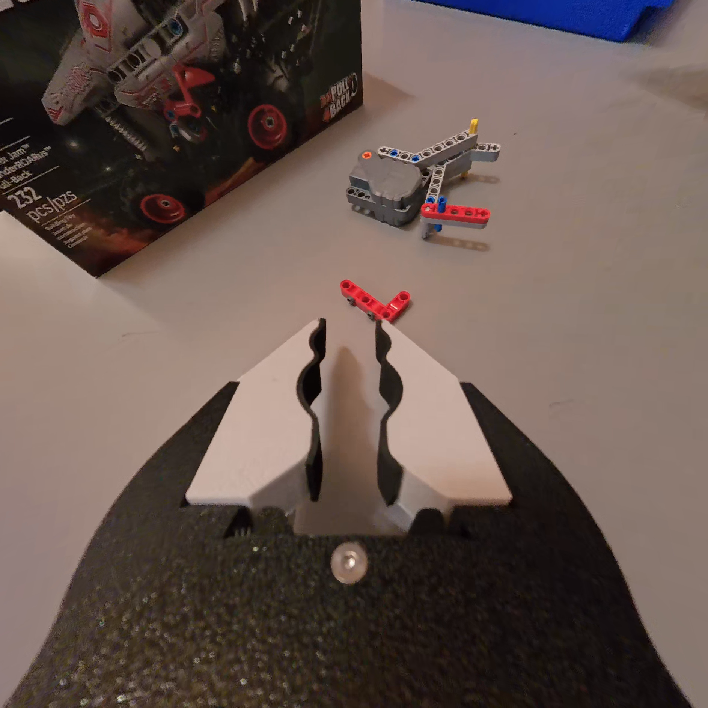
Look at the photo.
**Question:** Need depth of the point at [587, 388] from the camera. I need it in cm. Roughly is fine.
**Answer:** It's about 16 cm away.

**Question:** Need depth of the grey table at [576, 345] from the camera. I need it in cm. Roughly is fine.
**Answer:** It's about 17 cm away.

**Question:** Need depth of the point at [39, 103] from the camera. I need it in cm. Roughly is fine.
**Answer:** It's about 14 cm away.

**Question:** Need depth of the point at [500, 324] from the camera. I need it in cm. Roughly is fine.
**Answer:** It's about 18 cm away.

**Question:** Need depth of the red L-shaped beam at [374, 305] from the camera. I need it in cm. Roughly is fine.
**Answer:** It's about 18 cm away.

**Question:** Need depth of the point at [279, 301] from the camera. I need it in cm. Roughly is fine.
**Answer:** It's about 19 cm away.

